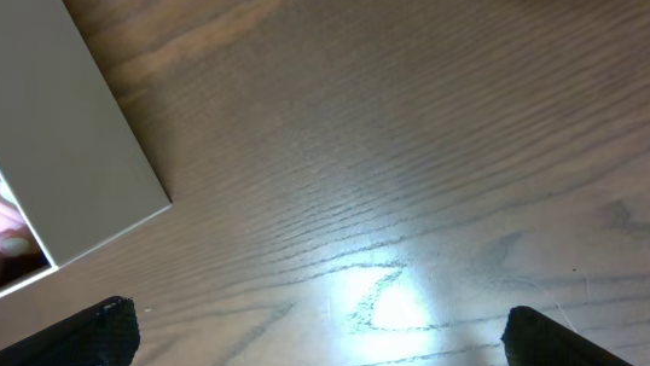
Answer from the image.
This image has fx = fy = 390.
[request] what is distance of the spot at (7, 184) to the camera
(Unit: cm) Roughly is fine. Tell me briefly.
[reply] 18 centimeters or so.
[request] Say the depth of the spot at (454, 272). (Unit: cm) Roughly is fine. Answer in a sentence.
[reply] That's 26 centimeters.
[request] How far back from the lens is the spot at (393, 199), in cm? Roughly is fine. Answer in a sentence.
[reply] It's 25 centimeters away.
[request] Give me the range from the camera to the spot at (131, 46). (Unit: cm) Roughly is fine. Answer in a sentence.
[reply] I'd say 26 centimeters.
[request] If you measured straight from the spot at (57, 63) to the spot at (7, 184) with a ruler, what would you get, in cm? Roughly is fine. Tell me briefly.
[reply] Around 9 centimeters.
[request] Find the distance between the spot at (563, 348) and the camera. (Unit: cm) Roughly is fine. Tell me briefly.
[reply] 7 centimeters.
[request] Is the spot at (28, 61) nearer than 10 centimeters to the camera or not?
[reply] No
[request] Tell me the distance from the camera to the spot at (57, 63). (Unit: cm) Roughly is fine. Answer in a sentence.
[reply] That's 24 centimeters.
